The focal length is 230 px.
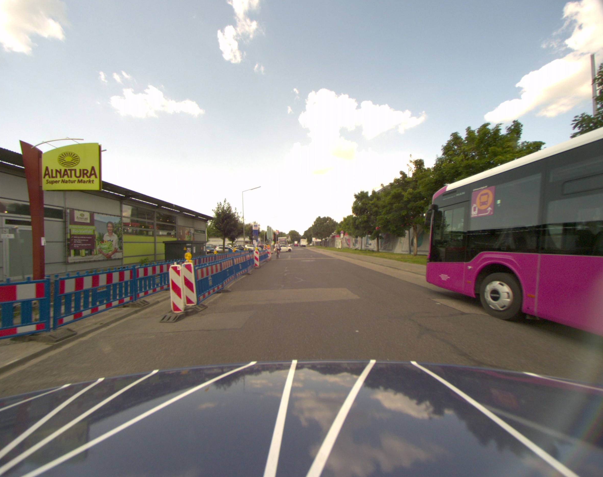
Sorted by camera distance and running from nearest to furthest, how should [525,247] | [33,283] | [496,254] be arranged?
[525,247] < [496,254] < [33,283]

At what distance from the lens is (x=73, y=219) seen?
1152 cm

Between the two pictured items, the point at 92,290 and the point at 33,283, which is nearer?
the point at 92,290

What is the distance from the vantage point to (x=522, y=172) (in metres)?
4.49

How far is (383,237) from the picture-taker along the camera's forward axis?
3115cm

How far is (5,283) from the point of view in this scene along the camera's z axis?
8652mm

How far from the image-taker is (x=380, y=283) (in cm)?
966

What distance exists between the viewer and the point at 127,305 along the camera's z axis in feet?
19.2

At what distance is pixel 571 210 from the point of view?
529cm

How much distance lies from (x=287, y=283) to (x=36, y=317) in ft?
24.2

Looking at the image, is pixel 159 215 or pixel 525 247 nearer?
pixel 525 247

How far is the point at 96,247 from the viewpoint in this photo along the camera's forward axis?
12861 millimetres

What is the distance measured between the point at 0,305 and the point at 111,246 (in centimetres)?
1260

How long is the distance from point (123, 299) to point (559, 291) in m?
10.7

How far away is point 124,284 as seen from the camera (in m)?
5.78

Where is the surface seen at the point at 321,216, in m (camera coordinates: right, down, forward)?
(6.54, -7.26, 77.27)

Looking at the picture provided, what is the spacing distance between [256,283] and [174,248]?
10.7 m

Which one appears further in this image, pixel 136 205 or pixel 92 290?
pixel 136 205

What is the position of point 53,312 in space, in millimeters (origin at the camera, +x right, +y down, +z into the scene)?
(-6640, 1988, 5946)

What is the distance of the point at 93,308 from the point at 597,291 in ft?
35.4

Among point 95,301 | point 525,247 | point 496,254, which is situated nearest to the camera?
point 525,247

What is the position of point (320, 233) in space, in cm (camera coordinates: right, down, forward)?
(598, -162, 7543)

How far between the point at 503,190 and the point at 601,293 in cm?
250
